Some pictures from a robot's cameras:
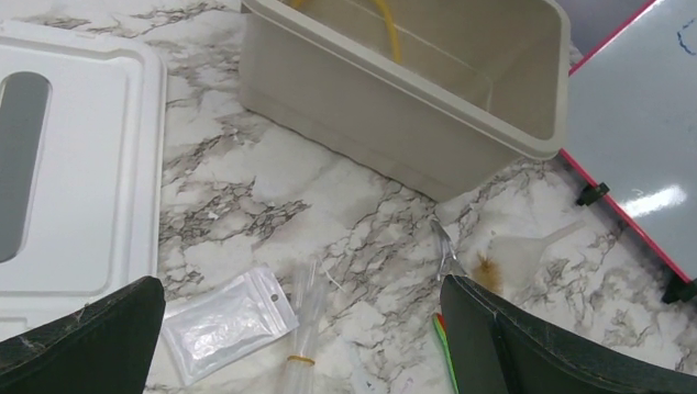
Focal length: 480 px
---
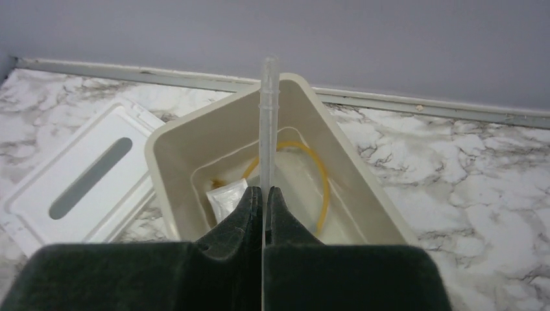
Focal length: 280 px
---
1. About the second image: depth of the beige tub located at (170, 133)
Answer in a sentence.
The beige tub located at (170, 133) sits about 34.1 cm away.
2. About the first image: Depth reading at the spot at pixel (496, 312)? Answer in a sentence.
It's 10.8 cm away.
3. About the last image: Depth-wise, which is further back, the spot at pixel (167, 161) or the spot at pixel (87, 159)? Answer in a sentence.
It would be the spot at pixel (87, 159).
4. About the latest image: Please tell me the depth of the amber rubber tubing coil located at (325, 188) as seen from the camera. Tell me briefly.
About 39.5 cm.
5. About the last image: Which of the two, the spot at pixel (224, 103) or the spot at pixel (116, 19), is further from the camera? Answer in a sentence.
My answer is the spot at pixel (116, 19).
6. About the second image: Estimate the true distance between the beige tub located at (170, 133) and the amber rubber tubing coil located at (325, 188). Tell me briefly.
Around 21.8 cm.
